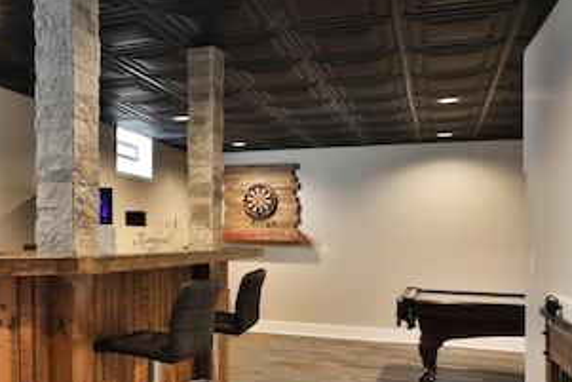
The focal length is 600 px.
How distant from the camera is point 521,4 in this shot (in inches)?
145

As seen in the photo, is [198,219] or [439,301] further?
[439,301]

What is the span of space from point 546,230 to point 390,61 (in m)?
1.77

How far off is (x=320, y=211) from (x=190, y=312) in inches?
231

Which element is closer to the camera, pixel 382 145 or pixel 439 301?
pixel 439 301

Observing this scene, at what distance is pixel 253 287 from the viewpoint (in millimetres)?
3508

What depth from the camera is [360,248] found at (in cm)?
816

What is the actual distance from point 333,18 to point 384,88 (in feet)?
5.80

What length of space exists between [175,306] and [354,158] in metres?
6.01

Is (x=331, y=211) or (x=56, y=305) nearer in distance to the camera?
(x=56, y=305)

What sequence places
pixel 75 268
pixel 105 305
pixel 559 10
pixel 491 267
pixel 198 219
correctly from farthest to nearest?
pixel 491 267 → pixel 198 219 → pixel 559 10 → pixel 105 305 → pixel 75 268

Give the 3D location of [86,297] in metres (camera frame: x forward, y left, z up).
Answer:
(2.36, 0.83, -0.44)

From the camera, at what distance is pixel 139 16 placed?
3.48m

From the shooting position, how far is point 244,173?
8.51 metres

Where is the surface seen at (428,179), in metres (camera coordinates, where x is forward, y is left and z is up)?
(8.10, -1.72, 0.12)

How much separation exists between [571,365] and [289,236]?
19.2ft

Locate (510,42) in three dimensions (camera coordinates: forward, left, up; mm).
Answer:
(4370, -1406, 948)

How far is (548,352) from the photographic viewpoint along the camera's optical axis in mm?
2984

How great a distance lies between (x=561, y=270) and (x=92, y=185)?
2225mm

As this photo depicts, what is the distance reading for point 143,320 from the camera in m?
3.04

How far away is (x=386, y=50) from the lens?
4.39 m

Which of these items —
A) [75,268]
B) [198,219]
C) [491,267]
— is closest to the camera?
[75,268]

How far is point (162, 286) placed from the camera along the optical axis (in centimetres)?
330
